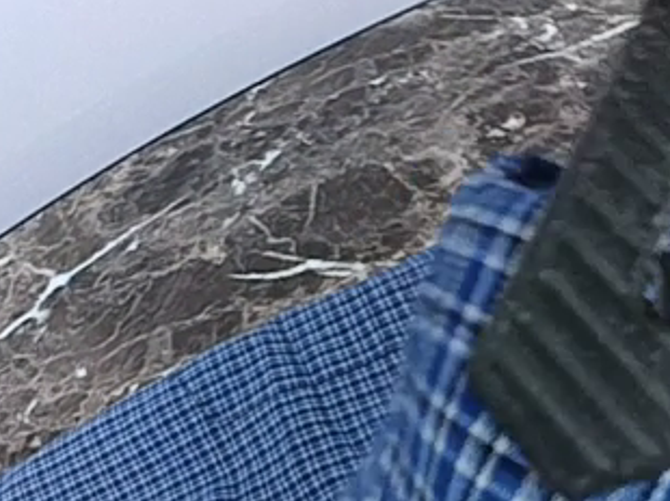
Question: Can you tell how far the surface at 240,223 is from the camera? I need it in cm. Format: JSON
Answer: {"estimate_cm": 45.1}

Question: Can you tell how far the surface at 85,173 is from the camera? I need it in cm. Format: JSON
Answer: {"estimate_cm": 56.5}

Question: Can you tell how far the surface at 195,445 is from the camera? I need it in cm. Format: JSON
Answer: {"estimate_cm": 34.0}

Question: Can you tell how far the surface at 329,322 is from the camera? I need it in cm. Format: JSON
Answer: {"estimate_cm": 35.6}

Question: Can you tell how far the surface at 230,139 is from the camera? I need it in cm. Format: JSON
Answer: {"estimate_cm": 51.3}

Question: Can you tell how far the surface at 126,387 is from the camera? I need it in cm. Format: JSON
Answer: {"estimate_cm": 39.2}

